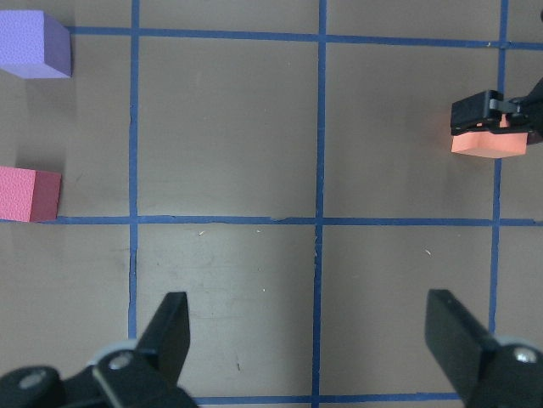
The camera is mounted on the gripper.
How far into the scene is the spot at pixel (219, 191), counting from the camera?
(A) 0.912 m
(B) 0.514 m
B
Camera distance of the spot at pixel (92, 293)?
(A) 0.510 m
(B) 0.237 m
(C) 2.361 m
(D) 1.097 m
A
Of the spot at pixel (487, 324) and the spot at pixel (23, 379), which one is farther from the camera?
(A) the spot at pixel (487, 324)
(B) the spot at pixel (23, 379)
A
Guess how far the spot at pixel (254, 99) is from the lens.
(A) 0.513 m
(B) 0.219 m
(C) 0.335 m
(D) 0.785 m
A
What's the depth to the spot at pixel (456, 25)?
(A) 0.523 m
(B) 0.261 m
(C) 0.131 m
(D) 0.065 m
A
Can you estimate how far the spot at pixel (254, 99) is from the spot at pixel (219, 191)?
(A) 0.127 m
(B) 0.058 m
A
